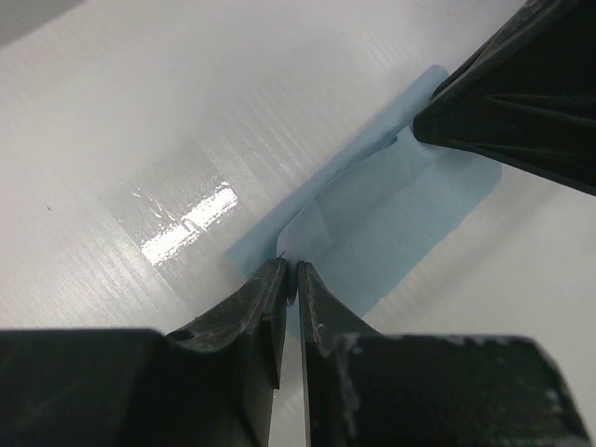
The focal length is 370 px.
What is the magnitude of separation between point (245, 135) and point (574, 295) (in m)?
0.193

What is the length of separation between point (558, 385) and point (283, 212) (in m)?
0.143

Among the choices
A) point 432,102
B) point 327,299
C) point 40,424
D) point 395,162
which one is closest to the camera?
point 40,424

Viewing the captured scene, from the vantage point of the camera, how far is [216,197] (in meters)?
0.165

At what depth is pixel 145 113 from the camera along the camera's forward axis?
0.161 m

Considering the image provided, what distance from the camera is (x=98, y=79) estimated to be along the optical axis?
158 mm

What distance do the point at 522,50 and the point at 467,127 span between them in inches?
1.35

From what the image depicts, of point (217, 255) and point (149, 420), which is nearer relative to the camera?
point (149, 420)

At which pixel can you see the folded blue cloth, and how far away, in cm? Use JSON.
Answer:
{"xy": [400, 205], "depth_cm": 17.8}

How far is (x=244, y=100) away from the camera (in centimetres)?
16.8

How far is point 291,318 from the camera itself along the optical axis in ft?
0.553

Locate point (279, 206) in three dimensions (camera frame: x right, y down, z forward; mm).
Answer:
(-10, -10, 170)

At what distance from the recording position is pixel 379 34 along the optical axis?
0.588 feet

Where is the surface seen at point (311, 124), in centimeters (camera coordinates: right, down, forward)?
(0.5, -4.9, 17.3)

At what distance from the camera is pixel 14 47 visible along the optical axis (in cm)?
15.3

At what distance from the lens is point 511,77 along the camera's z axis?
4.89 inches

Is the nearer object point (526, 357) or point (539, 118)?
point (526, 357)
